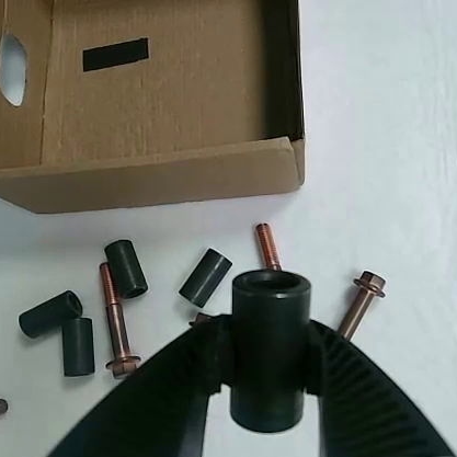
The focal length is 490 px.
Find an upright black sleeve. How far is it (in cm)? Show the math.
Location: (269, 328)
Opposite edges: (266, 432), (271, 271)
Size in pixels = √((271 − 266)² + (432 − 271)²) = 161 px
True size ≈ 4.4 cm
Distance = focal length × true size ÷ size in pixels = 490 × 4.4 ÷ 161 = 13.4 cm
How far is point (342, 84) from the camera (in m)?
0.327
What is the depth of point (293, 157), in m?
0.264
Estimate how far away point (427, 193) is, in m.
0.304
